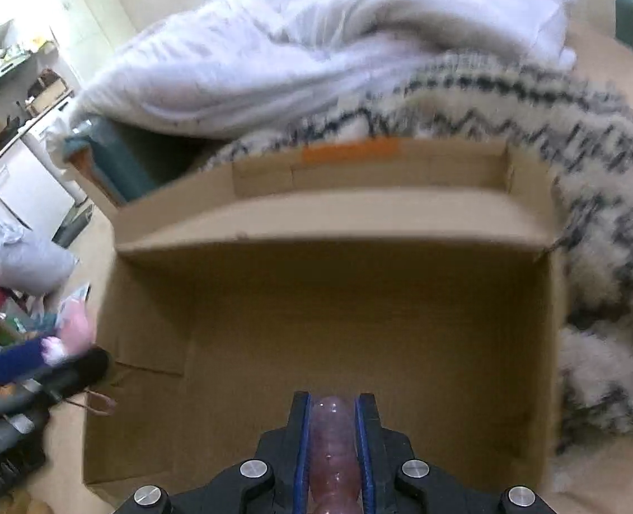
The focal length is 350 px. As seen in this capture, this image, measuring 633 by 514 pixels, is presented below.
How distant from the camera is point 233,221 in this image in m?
0.24

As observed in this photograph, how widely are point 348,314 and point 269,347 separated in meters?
0.07

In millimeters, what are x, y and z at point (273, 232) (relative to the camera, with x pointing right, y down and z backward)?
(-22, -13, -182)

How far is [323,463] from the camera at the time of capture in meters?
0.09

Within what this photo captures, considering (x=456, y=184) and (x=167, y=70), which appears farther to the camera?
(x=167, y=70)

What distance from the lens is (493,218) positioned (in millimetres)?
171

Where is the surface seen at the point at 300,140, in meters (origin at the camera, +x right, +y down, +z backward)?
(-0.020, -0.141, -0.397)

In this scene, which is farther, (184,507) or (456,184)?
(456,184)

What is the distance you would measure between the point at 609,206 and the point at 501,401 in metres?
0.19

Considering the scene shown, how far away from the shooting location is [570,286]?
0.19 m

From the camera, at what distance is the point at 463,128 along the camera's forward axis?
0.31 meters

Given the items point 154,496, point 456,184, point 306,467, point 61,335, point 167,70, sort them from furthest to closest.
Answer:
point 167,70, point 456,184, point 61,335, point 306,467, point 154,496

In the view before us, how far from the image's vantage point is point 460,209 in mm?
198

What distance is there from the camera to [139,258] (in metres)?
0.23

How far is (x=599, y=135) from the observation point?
23.5cm

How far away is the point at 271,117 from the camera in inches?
19.95

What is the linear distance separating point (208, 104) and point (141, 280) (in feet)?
1.09

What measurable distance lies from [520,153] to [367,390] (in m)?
0.22

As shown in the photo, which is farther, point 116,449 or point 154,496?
point 116,449

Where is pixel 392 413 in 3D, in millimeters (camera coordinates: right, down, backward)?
(52, 107, -215)

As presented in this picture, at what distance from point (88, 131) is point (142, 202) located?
31.8 centimetres

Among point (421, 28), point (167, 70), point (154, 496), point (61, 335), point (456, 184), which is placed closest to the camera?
point (154, 496)

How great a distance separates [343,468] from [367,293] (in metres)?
0.16
